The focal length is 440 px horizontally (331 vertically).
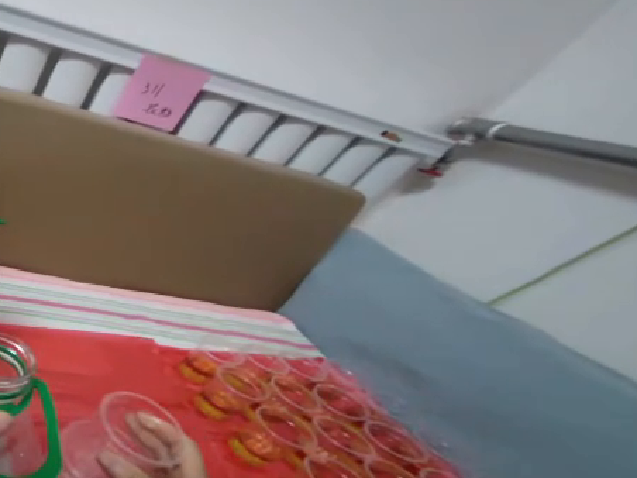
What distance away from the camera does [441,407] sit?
0.963m

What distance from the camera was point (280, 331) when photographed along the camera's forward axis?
1055 millimetres

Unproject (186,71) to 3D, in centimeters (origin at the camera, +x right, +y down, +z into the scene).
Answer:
(-19.8, -41.2, 89.2)

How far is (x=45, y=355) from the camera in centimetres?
51.2

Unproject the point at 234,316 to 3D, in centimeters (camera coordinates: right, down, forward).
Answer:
(-12.5, 20.6, 100.9)

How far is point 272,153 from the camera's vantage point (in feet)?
3.767

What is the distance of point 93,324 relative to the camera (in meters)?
0.664

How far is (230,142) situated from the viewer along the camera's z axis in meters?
1.065

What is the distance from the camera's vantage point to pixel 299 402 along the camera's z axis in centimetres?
71.2

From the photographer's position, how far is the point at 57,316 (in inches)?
24.80

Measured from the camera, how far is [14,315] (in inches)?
22.43

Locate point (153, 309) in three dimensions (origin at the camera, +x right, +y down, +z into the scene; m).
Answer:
(-0.240, 0.167, 0.836)
